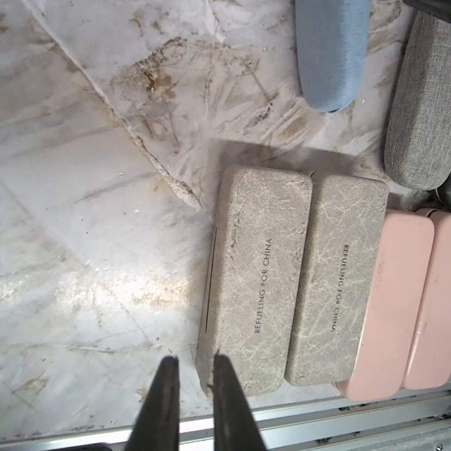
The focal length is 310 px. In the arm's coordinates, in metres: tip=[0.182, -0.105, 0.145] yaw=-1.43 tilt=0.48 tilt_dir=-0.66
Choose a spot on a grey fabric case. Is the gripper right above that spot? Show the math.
Grey fabric case: at (444, 52)
Where the gripper would land: (131, 244)
Gap right in the picture ~ 0.242 m
Gap up in the picture ~ 0.132 m
Picture right, in the arm's axes = (cos(yaw), sin(yaw)) = (cos(-1.43), sin(-1.43)) = (0.140, -0.990)
Picture up, in the arm's axes = (-sin(yaw), cos(yaw)) = (0.990, 0.140)
Move = gap right * picture right + gap up * picture up = 0.242 * (0.140, -0.990) + 0.132 * (0.990, 0.140) = (0.165, -0.221) m
New position = tip + move = (0.182, -0.105) + (0.165, -0.221) = (0.347, -0.326) m
Distance to move = sqrt(0.165**2 + (-0.221)**2) = 0.276 m
Lined up (within 0.02 m)? 0.276 >= 0.02, so no
